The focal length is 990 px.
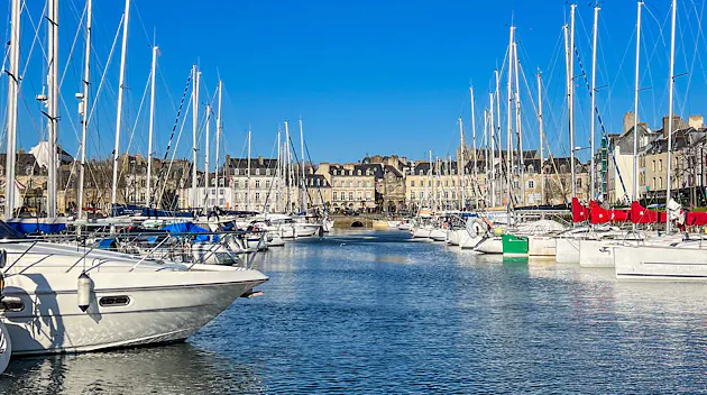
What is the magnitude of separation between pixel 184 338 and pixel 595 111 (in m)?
47.6

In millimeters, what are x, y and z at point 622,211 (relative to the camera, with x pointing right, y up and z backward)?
(17751, -930, -64553)

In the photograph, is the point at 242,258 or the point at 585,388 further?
the point at 242,258

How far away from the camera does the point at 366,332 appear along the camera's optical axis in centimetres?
3197

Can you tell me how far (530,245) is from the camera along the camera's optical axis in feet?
232

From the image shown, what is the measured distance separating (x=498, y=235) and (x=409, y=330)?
46.6 metres

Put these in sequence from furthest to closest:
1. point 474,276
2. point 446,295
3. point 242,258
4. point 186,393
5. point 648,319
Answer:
point 242,258, point 474,276, point 446,295, point 648,319, point 186,393

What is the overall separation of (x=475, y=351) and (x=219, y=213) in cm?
4528

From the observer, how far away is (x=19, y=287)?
24.1 m

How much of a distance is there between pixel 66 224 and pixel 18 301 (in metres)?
15.6

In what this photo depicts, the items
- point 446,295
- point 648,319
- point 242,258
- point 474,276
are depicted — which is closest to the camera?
point 648,319

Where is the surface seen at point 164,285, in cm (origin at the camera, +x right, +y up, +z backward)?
(-477, -222, -2512)

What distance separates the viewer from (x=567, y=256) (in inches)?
2541

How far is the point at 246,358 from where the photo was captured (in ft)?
87.5

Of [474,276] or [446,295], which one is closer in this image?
[446,295]

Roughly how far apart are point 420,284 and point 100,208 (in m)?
28.2

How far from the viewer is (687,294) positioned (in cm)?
4195

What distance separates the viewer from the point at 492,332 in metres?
31.9

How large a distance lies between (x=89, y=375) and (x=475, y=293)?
2535 centimetres

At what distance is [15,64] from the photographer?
38142 mm

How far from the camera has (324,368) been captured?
25.2 m

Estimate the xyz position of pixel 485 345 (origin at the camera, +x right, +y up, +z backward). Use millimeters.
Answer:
(3930, -4398, -29309)

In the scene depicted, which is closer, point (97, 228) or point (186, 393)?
point (186, 393)
